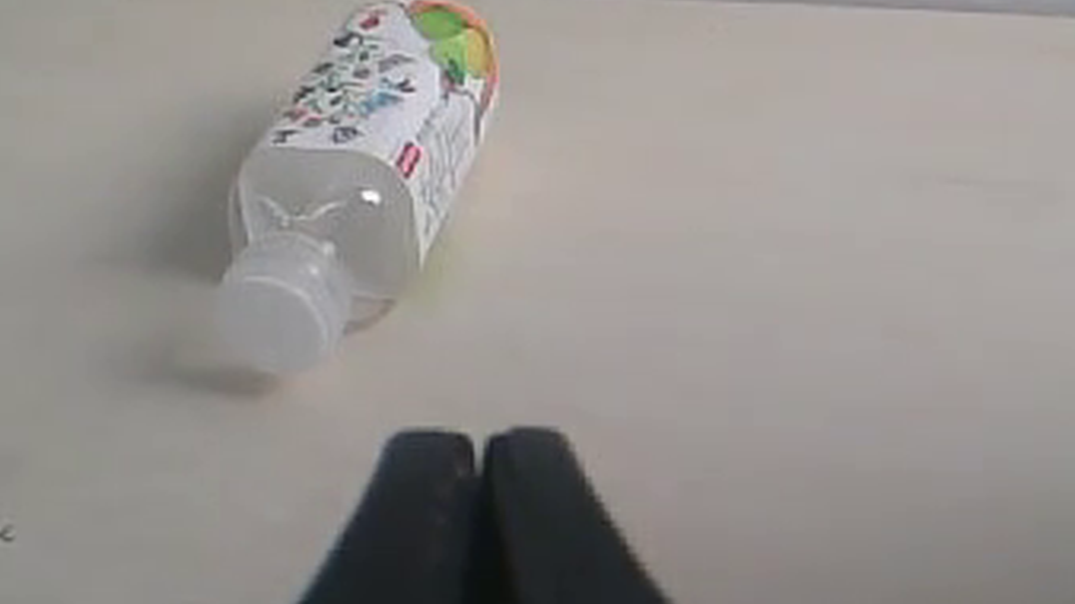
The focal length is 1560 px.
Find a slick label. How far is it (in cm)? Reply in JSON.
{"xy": [386, 96], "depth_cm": 54.0}
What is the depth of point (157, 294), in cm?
56.2
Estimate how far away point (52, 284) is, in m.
0.57
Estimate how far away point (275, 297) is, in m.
0.48
